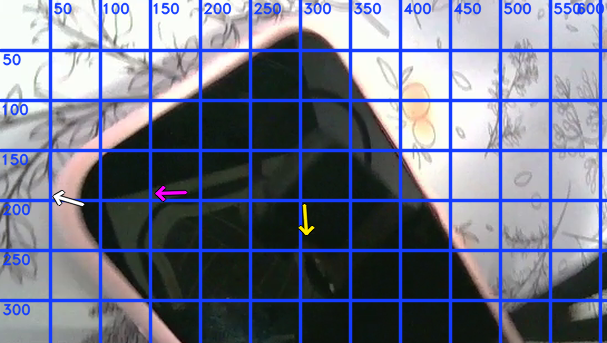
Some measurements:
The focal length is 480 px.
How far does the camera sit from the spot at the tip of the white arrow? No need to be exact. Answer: Looks like 9 centimetres.
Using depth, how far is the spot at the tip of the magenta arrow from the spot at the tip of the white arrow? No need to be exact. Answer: Looks like 2 centimetres.
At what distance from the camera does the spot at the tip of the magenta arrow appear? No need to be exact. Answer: 10 centimetres or so.
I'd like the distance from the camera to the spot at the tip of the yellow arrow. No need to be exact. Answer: Somewhere near 11 centimetres.
